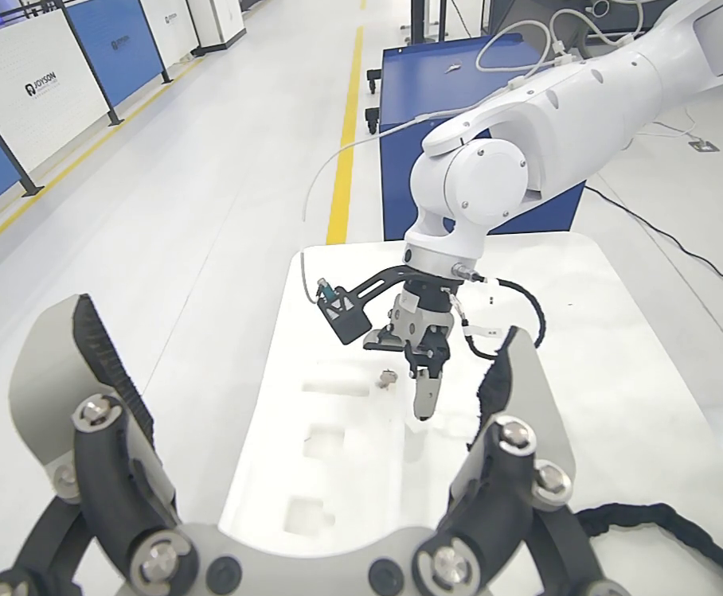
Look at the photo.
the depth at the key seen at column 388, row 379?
Approximately 0.54 meters
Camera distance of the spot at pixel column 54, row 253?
Approximately 2.04 meters
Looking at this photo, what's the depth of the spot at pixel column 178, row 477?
Approximately 1.07 meters
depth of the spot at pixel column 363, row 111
Approximately 3.03 meters
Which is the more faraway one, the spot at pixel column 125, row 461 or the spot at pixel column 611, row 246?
The spot at pixel column 611, row 246
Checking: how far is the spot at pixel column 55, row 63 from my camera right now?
Approximately 2.92 meters
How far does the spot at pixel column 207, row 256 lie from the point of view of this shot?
Approximately 1.87 meters
